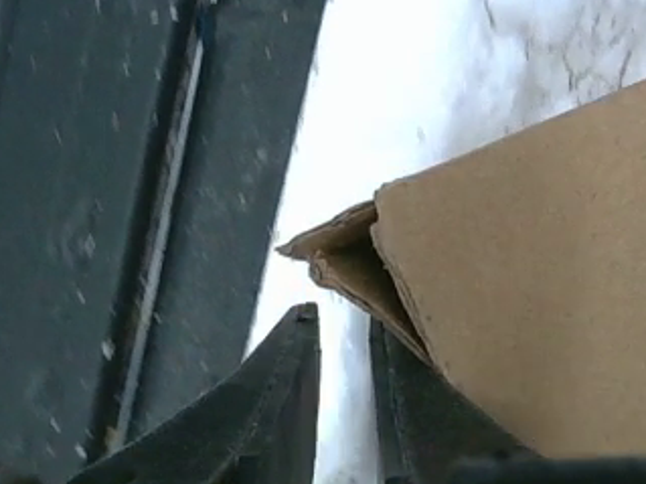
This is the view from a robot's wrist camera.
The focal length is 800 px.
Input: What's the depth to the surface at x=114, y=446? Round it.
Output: around 20 centimetres
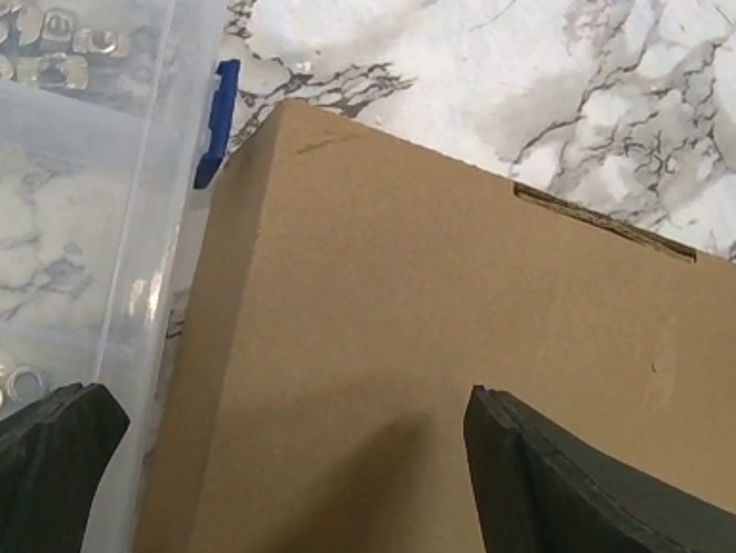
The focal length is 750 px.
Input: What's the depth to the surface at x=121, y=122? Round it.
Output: around 21 centimetres
